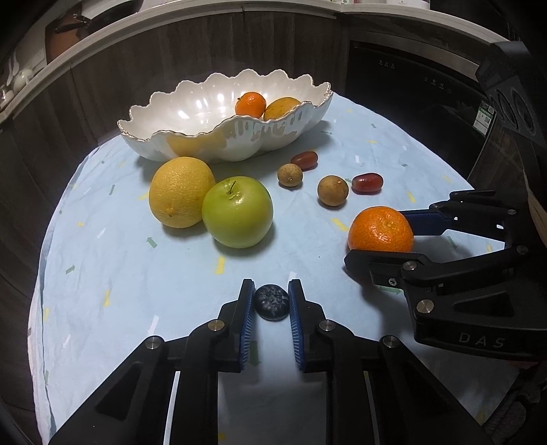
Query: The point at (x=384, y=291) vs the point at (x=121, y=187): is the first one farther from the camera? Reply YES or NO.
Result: NO
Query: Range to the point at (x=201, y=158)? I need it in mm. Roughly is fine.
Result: roughly 179 mm
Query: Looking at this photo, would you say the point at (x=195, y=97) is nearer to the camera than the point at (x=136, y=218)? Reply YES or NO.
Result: NO
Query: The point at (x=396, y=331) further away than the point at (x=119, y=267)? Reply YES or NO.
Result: NO
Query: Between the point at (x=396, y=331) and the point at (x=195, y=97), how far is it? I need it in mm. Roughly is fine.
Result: roughly 415 mm
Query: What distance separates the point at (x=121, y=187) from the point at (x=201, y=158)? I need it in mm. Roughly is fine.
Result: roughly 118 mm
